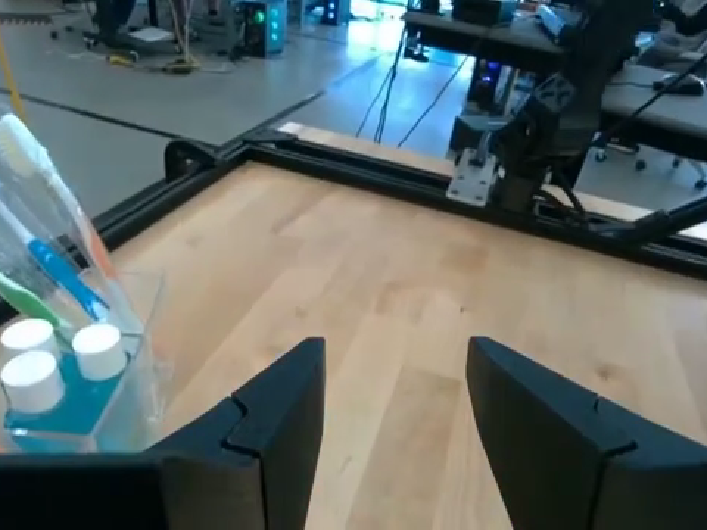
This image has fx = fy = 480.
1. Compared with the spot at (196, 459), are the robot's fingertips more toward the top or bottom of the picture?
top
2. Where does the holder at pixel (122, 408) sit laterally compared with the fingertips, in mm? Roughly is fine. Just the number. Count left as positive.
129
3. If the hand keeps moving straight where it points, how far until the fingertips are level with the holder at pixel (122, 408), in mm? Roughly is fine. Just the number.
112
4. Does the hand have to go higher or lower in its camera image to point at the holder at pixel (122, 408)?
down
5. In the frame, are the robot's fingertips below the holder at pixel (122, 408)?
no
